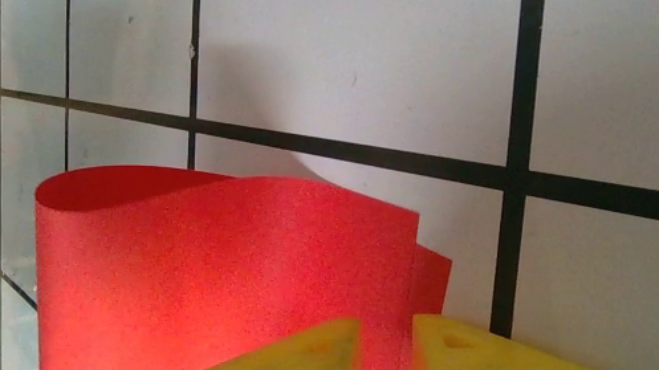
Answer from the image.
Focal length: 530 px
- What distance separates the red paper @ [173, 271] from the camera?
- 4.4in
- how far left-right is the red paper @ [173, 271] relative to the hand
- 1.8in to the left
